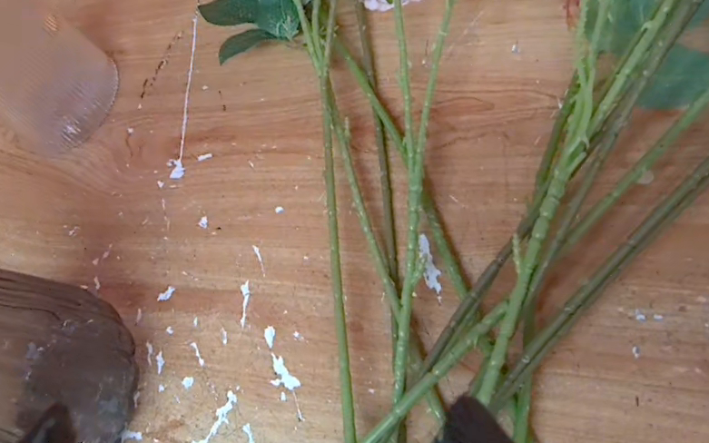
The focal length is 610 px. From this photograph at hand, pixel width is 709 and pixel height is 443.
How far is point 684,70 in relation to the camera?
320mm

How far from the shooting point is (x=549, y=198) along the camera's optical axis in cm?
28.2

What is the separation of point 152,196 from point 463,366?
215 mm

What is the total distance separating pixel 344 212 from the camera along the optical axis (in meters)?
0.35

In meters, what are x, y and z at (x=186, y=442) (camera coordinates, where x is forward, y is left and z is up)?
(0.335, 0.090, -0.103)

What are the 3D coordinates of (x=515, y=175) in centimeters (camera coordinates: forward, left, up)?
(33.3, -8.0, 2.5)

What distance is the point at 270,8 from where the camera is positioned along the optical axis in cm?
39.4

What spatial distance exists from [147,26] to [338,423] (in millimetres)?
310

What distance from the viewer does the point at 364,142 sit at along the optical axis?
36.4cm

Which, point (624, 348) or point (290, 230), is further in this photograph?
point (290, 230)

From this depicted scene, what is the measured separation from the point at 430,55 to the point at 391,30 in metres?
0.03

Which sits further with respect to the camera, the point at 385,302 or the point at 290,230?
the point at 290,230

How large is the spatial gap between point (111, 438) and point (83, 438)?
0.060 feet

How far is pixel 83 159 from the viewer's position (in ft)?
1.39

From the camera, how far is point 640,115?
324 millimetres

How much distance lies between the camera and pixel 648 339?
294 mm

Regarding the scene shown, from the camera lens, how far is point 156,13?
456mm

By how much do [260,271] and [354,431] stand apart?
93 mm

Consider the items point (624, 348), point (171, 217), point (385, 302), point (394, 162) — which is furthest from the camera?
point (171, 217)

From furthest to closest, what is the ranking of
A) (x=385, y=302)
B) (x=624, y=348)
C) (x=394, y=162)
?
(x=394, y=162) → (x=385, y=302) → (x=624, y=348)

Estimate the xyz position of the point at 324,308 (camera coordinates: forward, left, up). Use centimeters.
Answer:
(33.8, 1.9, -3.9)

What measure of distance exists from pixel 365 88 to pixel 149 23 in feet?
0.68
